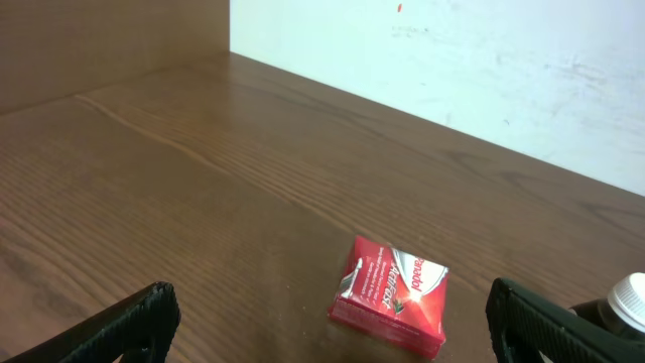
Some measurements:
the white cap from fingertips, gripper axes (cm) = right 17.7; down 7.2; forward 7.1
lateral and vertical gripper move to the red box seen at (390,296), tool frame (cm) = right 5.0; down 11.5
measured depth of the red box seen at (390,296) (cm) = 24.8
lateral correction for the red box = right
